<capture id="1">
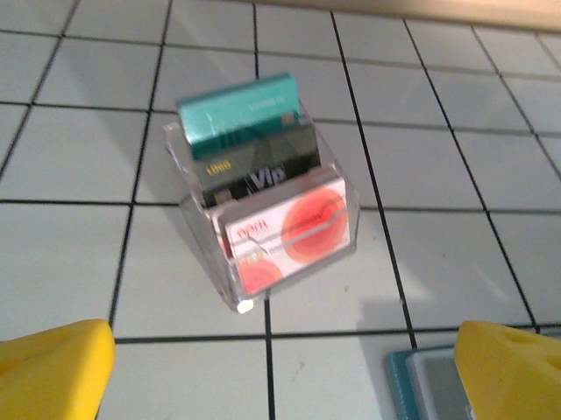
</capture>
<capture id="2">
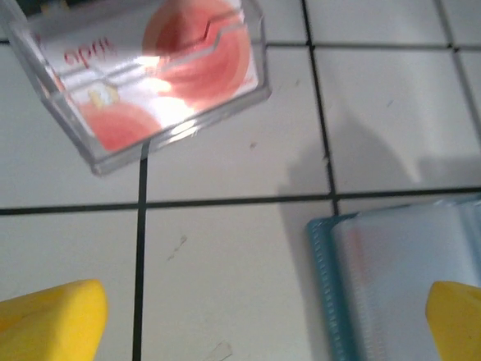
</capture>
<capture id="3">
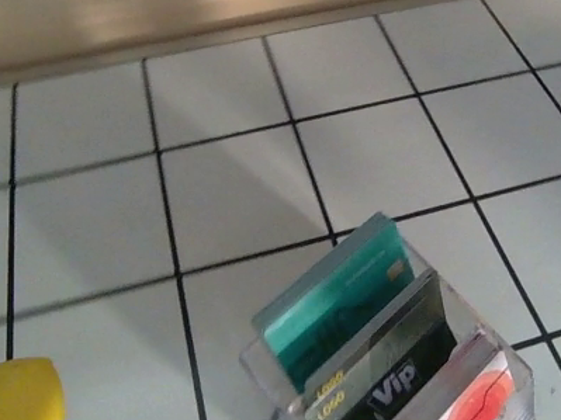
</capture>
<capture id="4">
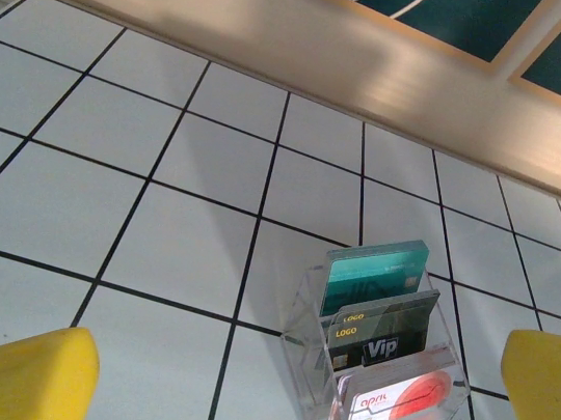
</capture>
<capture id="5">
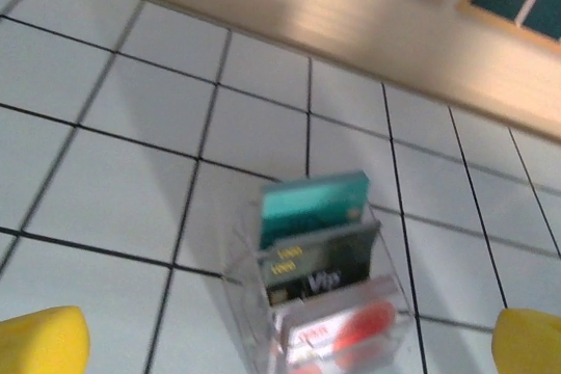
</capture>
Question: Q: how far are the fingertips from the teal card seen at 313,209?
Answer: 186 mm.

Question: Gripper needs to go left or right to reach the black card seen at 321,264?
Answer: Right.

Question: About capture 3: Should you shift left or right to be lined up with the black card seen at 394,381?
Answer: Right.

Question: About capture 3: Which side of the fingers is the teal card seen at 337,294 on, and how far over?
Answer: Right by 3 mm.

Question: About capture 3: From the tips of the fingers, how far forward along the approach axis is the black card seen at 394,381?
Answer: 127 mm.

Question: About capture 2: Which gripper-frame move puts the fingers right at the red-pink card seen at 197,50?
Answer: Left by 32 mm, up by 59 mm, forward by 94 mm.

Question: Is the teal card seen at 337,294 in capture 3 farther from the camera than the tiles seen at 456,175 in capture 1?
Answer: No.

